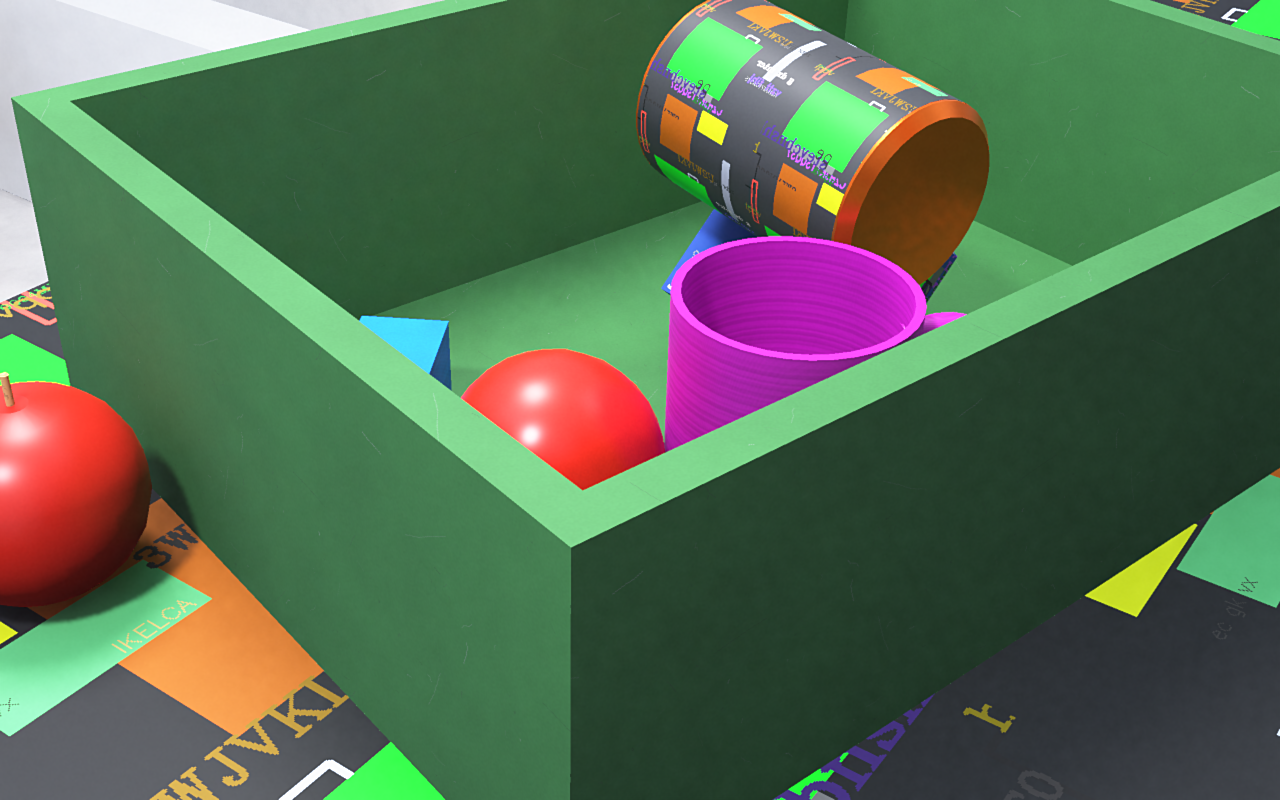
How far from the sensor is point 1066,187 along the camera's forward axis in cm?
66.8

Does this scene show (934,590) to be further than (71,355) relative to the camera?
No

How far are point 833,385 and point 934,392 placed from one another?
0.03 metres

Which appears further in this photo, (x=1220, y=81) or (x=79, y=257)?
(x=1220, y=81)

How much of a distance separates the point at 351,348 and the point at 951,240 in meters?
0.24

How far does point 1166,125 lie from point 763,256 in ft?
0.73

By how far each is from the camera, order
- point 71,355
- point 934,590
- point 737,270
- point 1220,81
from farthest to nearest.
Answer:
point 1220,81 > point 71,355 > point 737,270 > point 934,590

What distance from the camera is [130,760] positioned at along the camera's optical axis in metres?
0.42

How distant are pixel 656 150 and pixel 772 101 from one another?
0.196 feet

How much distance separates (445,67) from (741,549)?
30.7cm

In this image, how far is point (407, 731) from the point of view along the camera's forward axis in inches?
16.53

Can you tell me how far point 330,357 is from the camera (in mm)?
377

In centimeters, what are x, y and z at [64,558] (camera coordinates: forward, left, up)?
(44.8, 16.7, -4.6)

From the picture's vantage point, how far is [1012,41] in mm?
664

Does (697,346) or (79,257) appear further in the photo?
(79,257)

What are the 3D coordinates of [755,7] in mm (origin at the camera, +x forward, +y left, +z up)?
(548, -41, 139)

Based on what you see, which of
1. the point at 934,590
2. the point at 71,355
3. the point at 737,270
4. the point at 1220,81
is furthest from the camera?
the point at 1220,81

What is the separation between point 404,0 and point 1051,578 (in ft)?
5.09

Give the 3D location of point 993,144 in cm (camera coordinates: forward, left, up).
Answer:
(69.1, -15.8, 11.4)

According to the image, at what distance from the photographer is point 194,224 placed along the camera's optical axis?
0.43 m

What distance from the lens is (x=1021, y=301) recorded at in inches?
16.05

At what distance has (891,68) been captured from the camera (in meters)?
0.52

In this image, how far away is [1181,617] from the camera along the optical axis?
0.49 m
